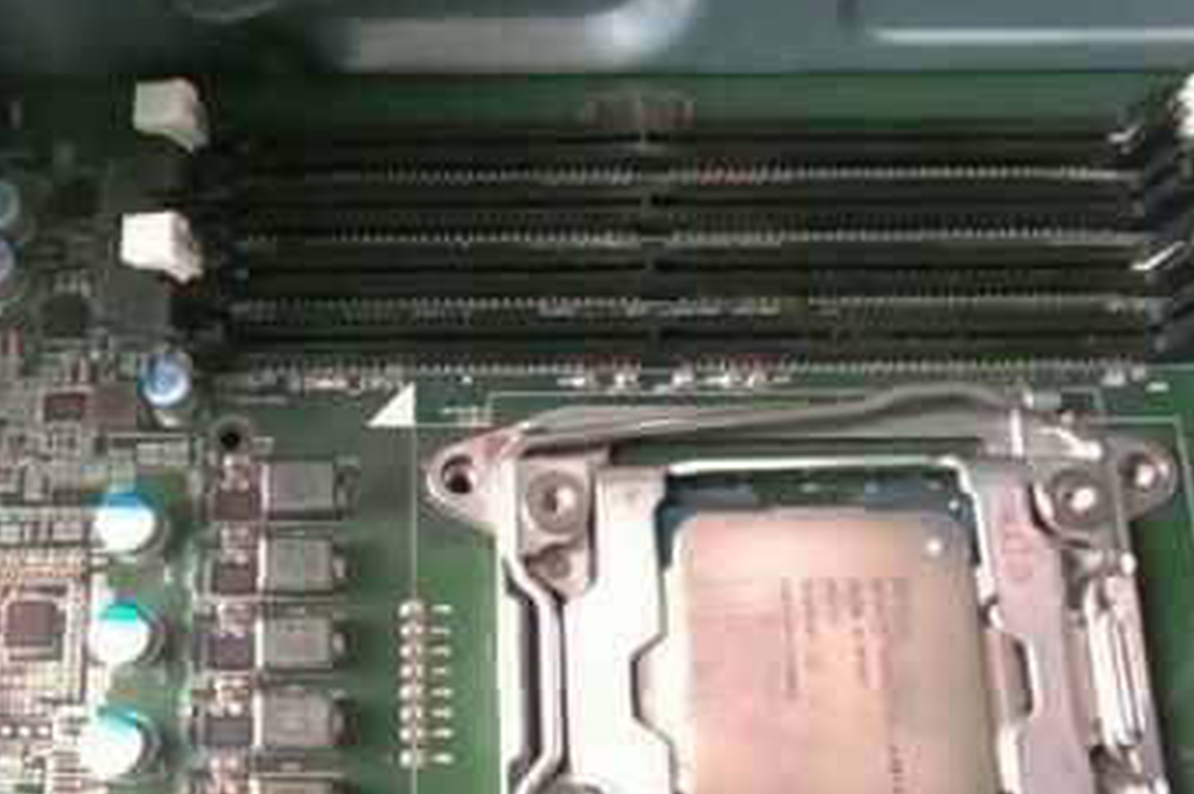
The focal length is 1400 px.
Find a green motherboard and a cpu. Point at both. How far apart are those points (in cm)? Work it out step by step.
Green motherboard: pixel (1, 673), depth ~ 18.6 cm
Cpu: pixel (838, 687), depth ~ 17.5 cm
Offset in the image plane ~ 10.9 cm
Depth offset = 18.6 - 17.5 = 1.1 cm
Straight-line distance = sqrt(offset in the image plane**2 + depth offset**2) = sqrt(10.9**2 + 1.1**2) = 11.0 cm
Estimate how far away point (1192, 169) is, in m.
0.190
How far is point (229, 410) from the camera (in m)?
0.197
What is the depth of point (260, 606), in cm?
18.6
